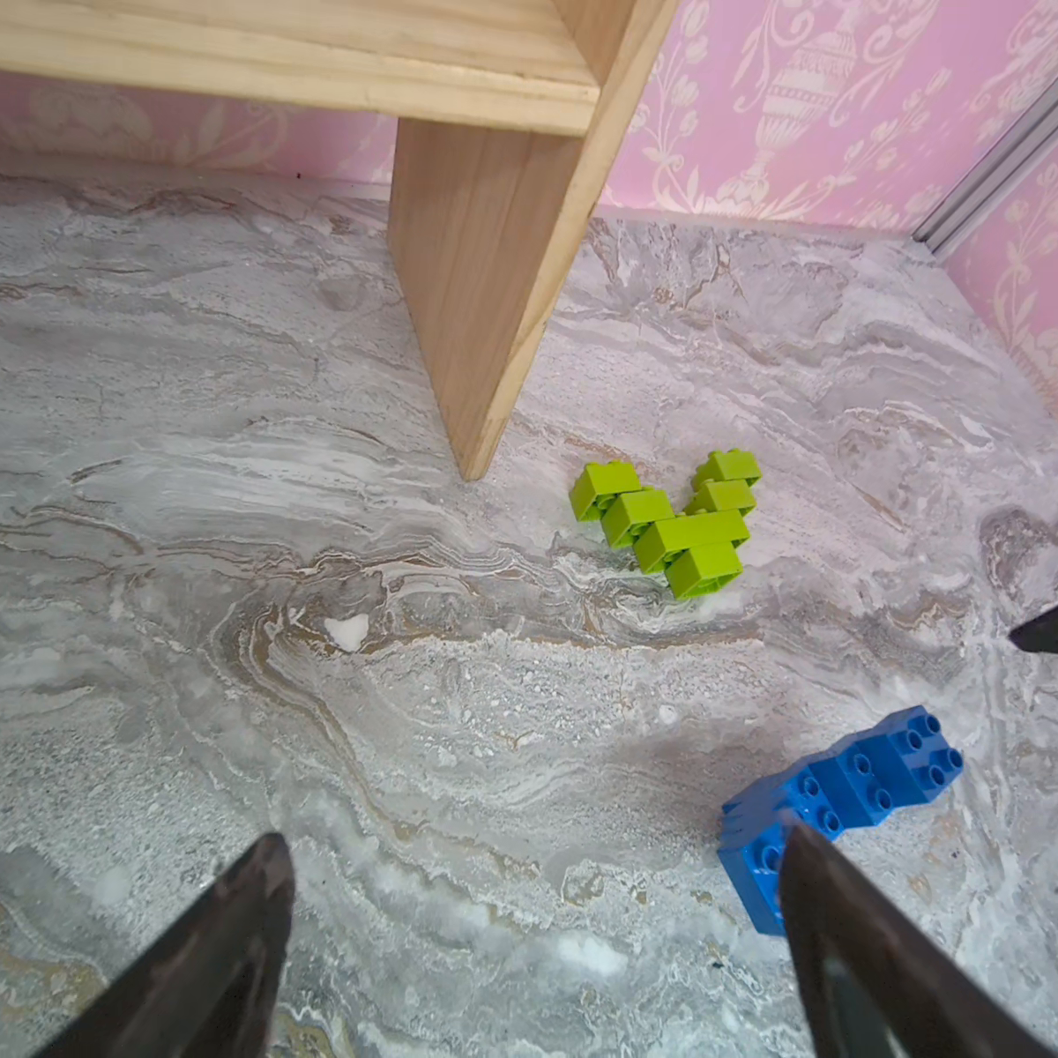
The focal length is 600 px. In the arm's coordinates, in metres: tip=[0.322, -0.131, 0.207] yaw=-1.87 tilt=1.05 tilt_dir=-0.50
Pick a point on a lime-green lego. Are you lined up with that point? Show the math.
Lime-green lego: pixel (670, 527)
Where the gripper would land if lowered straight down: (393, 891)
Gap right in the picture ≈ 0.136 m
Gap up in the picture ≈ 0.174 m
Picture right, in the arm's axes = (cos(yaw), sin(yaw)) = (cos(-1.87), sin(-1.87)) = (-0.295, -0.956)
Picture up, in the arm's axes = (-sin(yaw), cos(yaw)) = (0.956, -0.295)
Move = gap right × picture right + gap up × picture up = 0.136 × (-0.295, -0.956) + 0.174 × (0.956, -0.295) = (0.126, -0.181) m
Target = tip + move = (0.322, -0.131) + (0.126, -0.181) = (0.448, -0.312) m
Distance to move = √(0.126² + (-0.181)²) = 0.221 m
Lined up (within 0.02 m)? 0.221 ≥ 0.02, so no
